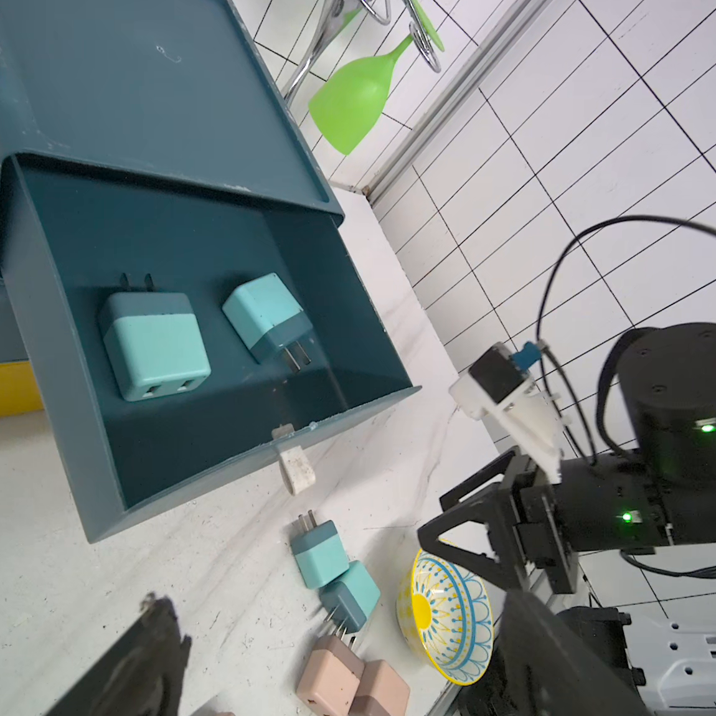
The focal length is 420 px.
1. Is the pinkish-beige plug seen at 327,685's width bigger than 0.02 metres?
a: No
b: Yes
b
